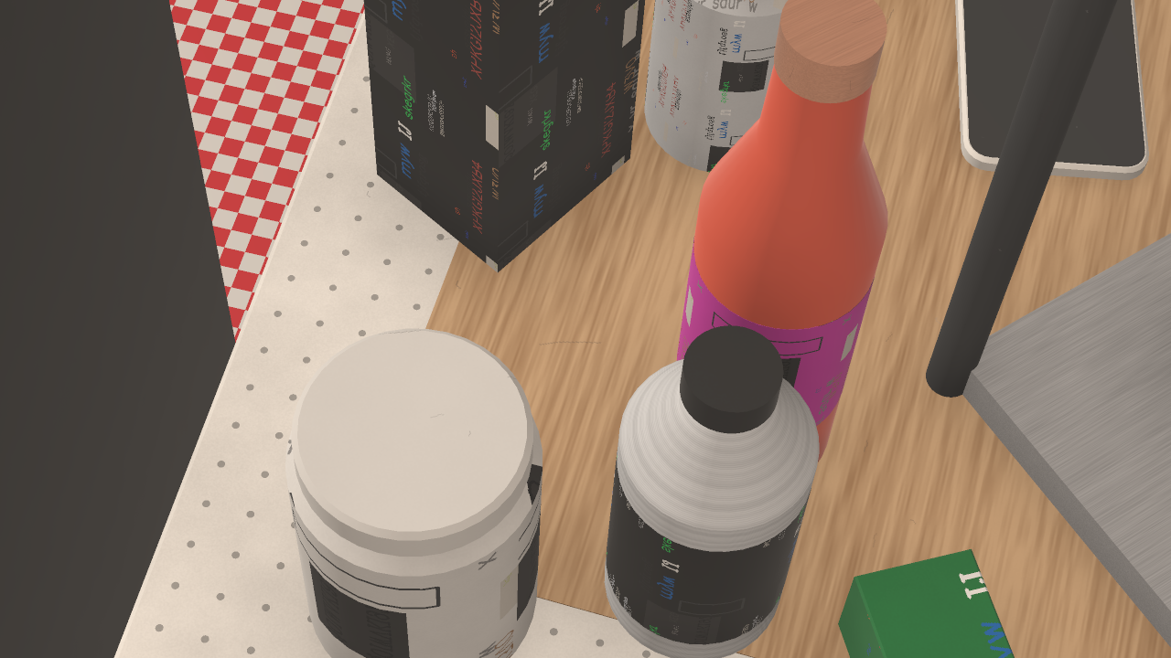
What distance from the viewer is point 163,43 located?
1.336 m

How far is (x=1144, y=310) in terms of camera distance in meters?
0.816

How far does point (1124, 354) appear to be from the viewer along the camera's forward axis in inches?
31.72

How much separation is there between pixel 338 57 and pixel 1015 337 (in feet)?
4.259

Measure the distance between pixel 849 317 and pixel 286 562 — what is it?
0.221 m

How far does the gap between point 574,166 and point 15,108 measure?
0.417 metres

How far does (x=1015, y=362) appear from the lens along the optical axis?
80.2 cm

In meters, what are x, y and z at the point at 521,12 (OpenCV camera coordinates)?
(-0.021, -0.104, 0.713)

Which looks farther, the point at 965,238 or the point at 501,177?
the point at 965,238

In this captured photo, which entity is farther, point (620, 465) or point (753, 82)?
point (753, 82)

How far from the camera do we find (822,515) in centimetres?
78.5

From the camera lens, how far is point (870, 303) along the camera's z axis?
0.834m

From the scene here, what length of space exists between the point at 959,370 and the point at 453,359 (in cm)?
21.8

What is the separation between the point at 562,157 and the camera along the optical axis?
0.812m

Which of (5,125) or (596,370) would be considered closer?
(596,370)

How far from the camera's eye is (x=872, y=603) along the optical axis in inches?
28.47

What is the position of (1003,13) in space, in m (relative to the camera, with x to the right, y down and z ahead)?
(0.174, -0.132, 0.901)
